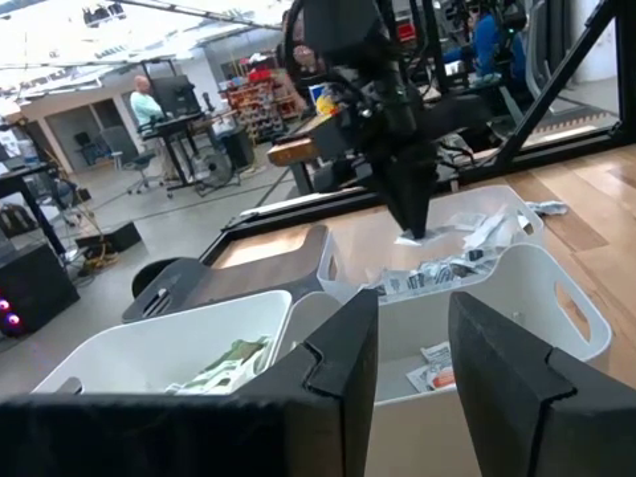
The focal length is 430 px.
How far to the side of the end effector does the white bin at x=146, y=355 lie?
It's 229 millimetres to the left.
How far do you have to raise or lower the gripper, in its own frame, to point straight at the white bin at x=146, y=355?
Move the gripper 178 millimetres down.
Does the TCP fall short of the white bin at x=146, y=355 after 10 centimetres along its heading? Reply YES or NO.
YES.
